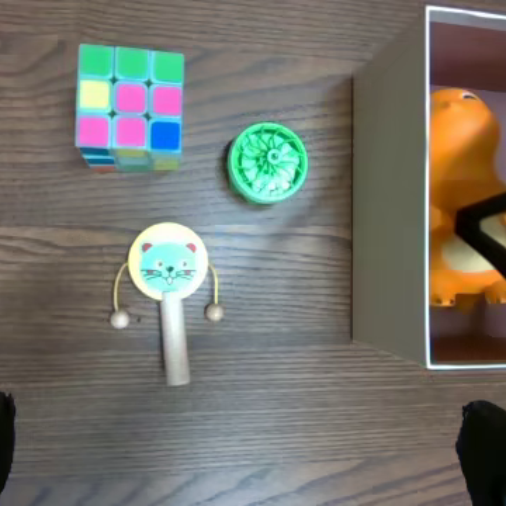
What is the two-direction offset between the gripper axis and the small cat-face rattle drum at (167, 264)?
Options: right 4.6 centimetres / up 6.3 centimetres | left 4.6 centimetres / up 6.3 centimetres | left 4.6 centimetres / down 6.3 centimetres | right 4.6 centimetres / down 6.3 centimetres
left 4.6 centimetres / down 6.3 centimetres
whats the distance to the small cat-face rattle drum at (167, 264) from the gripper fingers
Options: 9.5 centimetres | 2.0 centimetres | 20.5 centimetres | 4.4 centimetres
20.5 centimetres
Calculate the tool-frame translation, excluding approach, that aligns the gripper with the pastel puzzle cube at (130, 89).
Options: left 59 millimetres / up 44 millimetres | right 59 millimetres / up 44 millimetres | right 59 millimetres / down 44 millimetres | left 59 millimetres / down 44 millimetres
left 59 millimetres / up 44 millimetres
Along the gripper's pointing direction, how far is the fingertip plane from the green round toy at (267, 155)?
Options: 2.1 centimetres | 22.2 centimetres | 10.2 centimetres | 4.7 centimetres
22.2 centimetres
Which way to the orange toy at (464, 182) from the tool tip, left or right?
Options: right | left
right
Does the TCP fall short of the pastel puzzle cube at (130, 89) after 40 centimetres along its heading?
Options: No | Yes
No
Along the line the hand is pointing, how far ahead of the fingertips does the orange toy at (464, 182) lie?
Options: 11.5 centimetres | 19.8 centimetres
19.8 centimetres
